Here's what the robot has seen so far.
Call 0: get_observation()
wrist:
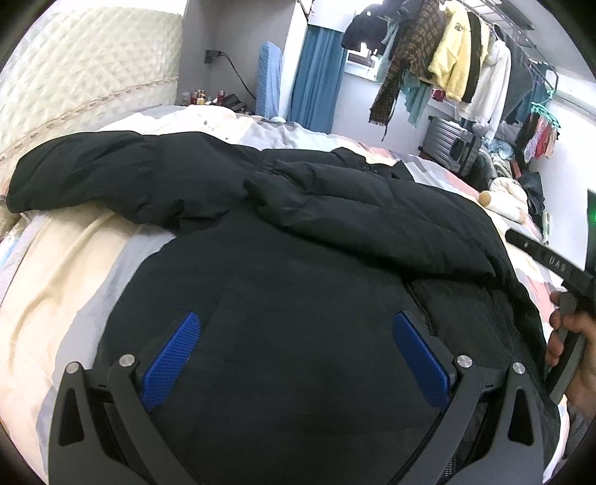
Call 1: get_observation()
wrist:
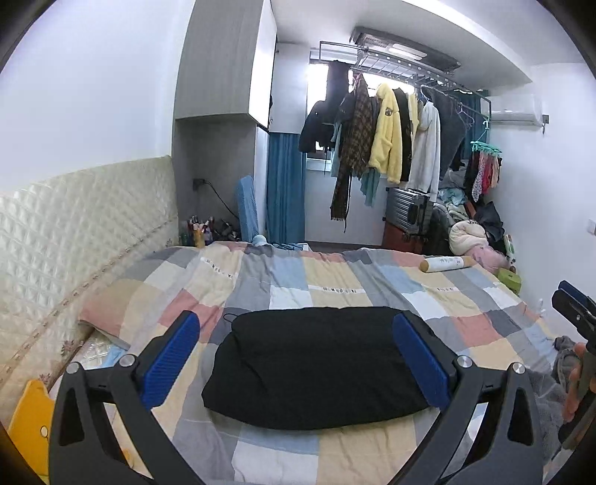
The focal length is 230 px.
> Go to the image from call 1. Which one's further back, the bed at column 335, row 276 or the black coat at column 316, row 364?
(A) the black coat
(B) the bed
(B)
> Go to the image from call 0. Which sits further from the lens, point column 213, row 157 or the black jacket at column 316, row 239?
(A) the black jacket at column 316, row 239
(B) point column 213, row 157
(B)
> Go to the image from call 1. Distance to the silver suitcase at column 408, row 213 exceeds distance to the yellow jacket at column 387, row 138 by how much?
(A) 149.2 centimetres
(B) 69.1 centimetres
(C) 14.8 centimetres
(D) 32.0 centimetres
(B)
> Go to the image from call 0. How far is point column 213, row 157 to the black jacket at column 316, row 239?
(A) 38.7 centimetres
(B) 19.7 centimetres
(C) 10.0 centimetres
(B)
